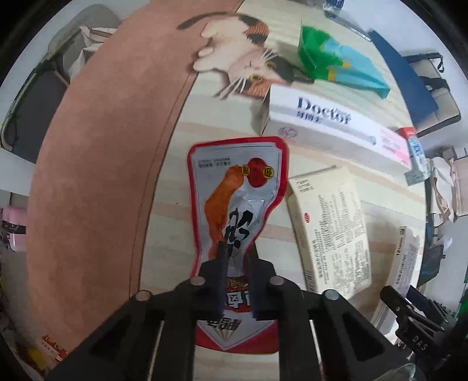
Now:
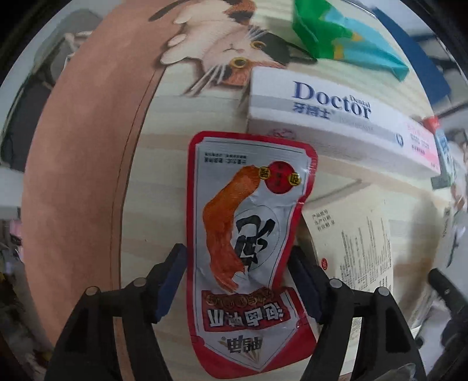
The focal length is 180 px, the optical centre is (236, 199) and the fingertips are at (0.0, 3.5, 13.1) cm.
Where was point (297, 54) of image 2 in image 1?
[299, 75]
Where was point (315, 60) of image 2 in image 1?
[312, 80]
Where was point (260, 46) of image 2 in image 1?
[272, 67]
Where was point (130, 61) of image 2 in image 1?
[165, 62]
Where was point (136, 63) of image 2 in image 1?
[171, 64]
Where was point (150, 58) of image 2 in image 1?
[183, 63]
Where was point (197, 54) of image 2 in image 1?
[223, 67]
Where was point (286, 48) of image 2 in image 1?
[291, 70]
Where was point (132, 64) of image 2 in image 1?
[167, 64]
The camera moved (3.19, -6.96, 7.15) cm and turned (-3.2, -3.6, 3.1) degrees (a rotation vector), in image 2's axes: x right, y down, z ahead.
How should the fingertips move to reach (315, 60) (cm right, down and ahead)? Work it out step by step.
Match in image 1: (312, 80)
Lens distortion: too large to triangulate
Estimated depth: about 13.6 cm
Right of the camera: about 8.4 cm
Down from the camera: about -14.9 cm
Offset = (right, down, depth) - fingertips = (8.4, -14.9, 13.6) - (0.0, 3.5, 13.1) = (8.4, -18.4, 0.5) cm
Between the fingers? no
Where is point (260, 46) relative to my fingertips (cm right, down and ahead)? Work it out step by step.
Match in image 1: (272, 67)
Lens distortion: too large to triangulate
Estimated depth: about 13.7 cm
Right of the camera: about 2.5 cm
Down from the camera: about -15.9 cm
Offset = (right, down, depth) - fingertips = (2.5, -15.9, 13.7) - (0.0, 3.5, 13.1) = (2.5, -19.4, 0.6) cm
Between the fingers? no
